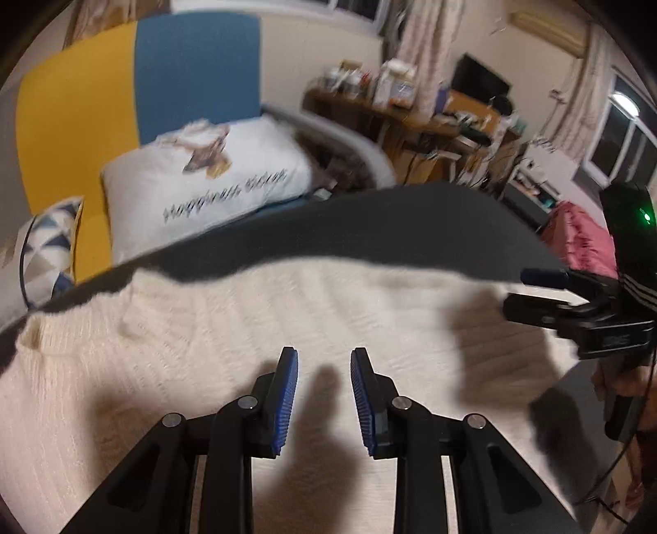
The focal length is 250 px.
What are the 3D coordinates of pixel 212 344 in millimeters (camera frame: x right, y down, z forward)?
(-65, 33, 139)

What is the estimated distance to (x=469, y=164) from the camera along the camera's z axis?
1.38 metres

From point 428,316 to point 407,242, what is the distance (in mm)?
110

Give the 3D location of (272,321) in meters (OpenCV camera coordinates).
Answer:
(-0.031, 0.020, 0.157)

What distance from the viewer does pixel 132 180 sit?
0.40m

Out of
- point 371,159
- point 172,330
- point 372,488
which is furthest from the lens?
point 371,159

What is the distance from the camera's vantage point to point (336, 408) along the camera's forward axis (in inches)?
4.99

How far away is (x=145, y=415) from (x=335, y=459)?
106mm

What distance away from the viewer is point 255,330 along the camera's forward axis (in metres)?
0.15

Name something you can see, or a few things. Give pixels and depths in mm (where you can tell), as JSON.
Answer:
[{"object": "white deer-print pillow", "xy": [213, 180], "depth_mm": 456}, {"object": "cream knitted sweater", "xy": [255, 328], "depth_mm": 151}, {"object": "dark round table", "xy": [411, 229], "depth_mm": 274}, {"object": "pink-red cloth", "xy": [579, 238]}]

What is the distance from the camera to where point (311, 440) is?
0.11 meters

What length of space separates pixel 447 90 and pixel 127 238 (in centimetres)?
197.6

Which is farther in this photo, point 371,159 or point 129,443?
point 371,159

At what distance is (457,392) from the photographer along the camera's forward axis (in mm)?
139

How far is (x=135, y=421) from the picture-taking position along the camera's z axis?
0.10 m

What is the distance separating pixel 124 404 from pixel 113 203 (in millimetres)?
523

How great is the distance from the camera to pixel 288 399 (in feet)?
0.29

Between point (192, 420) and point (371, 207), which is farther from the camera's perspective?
point (371, 207)
